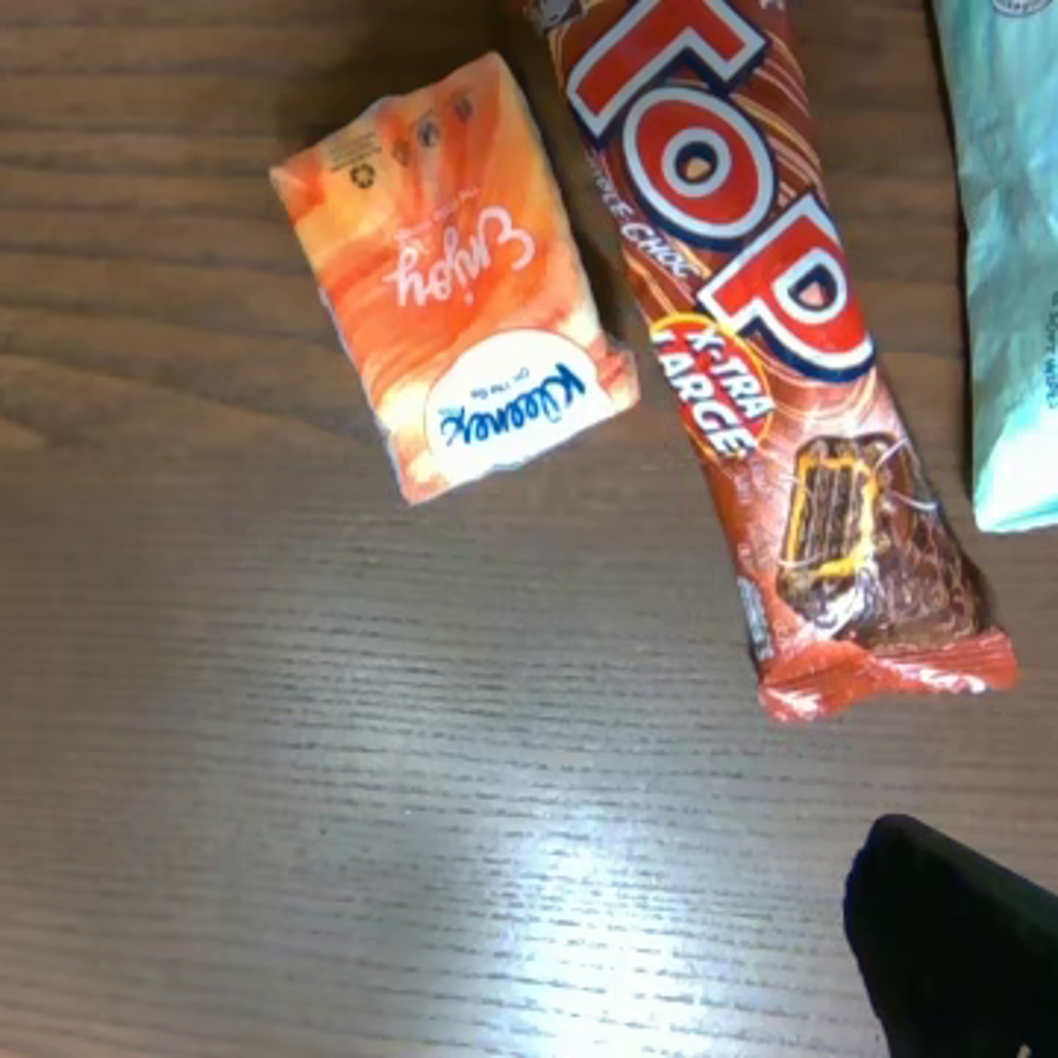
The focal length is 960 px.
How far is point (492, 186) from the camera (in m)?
0.178
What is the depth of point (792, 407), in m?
0.188
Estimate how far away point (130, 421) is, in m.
0.229
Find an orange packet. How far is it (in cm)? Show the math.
Position in the image: (424, 207)
Edge pixels: (382, 101), (530, 457)
Span in the image = √((530 − 382)² + (457 − 101)²) = 386 px
Real span ≈ 7.4 cm
Depth = focal length × real span / span in the image = 960 × 7.4 / 386 = 18.4 cm
